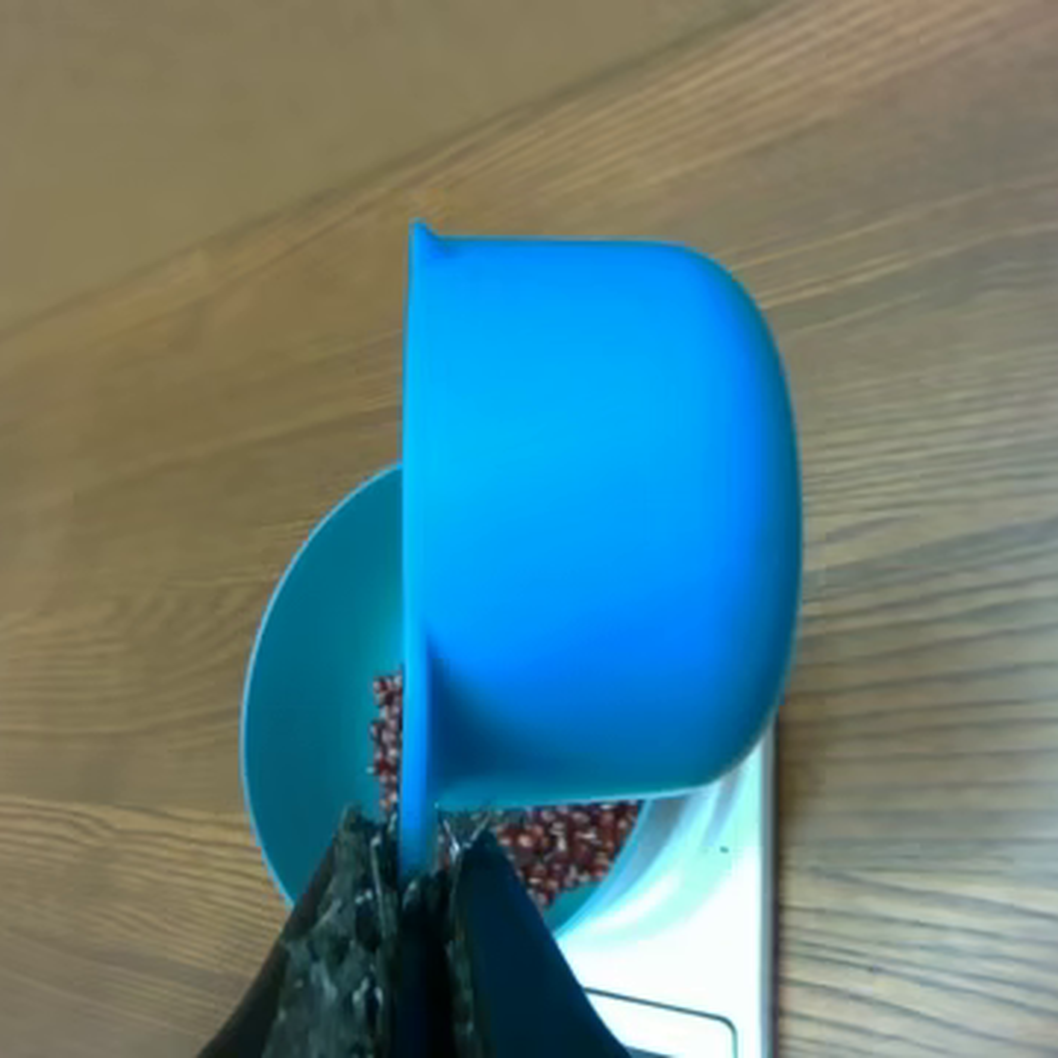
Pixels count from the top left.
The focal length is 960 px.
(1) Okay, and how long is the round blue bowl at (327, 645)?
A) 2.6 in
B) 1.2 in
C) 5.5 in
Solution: C
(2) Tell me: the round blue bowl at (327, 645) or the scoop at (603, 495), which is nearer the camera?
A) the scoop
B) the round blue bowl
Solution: A
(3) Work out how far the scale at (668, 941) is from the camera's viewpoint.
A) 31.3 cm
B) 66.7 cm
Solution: A
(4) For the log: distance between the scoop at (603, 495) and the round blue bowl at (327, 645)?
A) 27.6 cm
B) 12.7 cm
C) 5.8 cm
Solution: A
